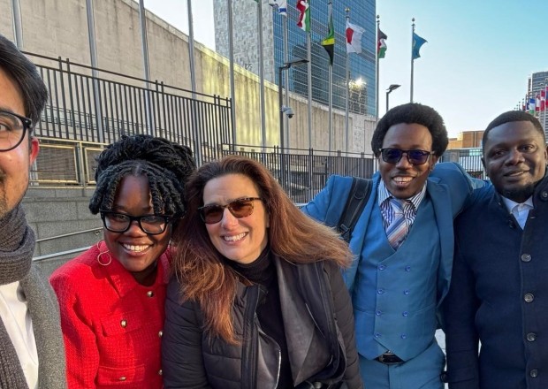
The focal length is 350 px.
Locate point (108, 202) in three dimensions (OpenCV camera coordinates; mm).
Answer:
(-720, 33, 1527)

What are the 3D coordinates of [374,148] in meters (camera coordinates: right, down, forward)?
(0.62, -0.29, 2.18)

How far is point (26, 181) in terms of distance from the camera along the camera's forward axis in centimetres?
112

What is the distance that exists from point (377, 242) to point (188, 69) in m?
18.2

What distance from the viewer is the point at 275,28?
22.1 meters

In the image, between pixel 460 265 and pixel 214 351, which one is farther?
pixel 460 265

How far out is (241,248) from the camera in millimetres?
1711

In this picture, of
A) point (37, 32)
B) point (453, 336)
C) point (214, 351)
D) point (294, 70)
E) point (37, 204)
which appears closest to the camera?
point (214, 351)

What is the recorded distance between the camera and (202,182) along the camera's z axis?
1.78m

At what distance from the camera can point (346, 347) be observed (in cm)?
175

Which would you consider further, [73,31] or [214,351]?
[73,31]

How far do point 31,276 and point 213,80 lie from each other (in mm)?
19890

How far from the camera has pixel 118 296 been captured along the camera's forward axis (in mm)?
1579

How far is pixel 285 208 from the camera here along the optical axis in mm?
1866

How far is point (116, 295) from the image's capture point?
157 centimetres

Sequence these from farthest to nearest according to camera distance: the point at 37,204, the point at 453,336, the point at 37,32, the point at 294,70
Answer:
the point at 294,70 → the point at 37,32 → the point at 37,204 → the point at 453,336

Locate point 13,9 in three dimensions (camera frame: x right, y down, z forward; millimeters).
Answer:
(-6263, -4455, 8453)

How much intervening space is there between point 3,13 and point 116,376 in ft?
41.5

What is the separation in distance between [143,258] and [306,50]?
2215 cm

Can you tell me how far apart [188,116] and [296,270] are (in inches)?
298

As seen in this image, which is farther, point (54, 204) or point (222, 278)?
point (54, 204)

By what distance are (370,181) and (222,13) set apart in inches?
918

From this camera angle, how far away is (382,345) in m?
1.95
